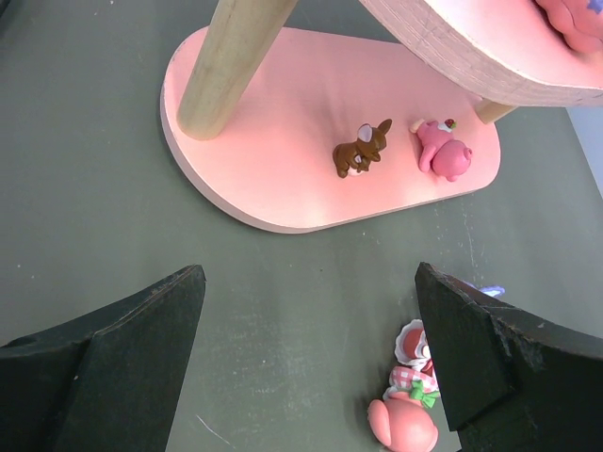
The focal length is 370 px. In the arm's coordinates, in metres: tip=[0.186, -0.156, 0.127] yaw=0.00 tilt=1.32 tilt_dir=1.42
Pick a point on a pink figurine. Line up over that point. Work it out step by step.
Pink figurine: at (445, 154)
Spot straight below the gripper: (220, 315)
Gap right in the image ≈ 0.178 m
Gap up in the image ≈ 0.154 m
Image right, in the arm's axes = (cos(yaw), sin(yaw)) = (cos(0.00), sin(0.00)) = (1.000, 0.000)
Image up, in the arm's axes = (-sin(yaw), cos(yaw)) = (0.000, 1.000)
Move = gap right × image right + gap up × image up = 0.178 × (1.000, 0.000) + 0.154 × (0.000, 1.000) = (0.178, 0.154) m
Goal = tip + move = (0.186, -0.156) + (0.178, 0.154) = (0.364, -0.002) m
Distance to move = √(0.178² + 0.154²) = 0.235 m
Already lined up (within 0.02 m)? 0.235 ≥ 0.02, so no
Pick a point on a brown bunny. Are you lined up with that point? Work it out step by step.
Brown bunny: at (356, 154)
Spot straight below the gripper: (220, 315)
Gap right in the image ≈ 0.076 m
Gap up in the image ≈ 0.119 m
Image right, in the arm's axes = (cos(yaw), sin(yaw)) = (cos(0.00), sin(0.00)) = (1.000, 0.000)
Image up, in the arm's axes = (-sin(yaw), cos(yaw)) = (0.000, 1.000)
Move = gap right × image right + gap up × image up = 0.076 × (1.000, 0.000) + 0.119 × (0.000, 1.000) = (0.076, 0.119) m
Goal = tip + move = (0.186, -0.156) + (0.076, 0.119) = (0.262, -0.037) m
Distance to move = √(0.076² + 0.119²) = 0.141 m
Lined up (within 0.02 m)? 0.141 ≥ 0.02, so no
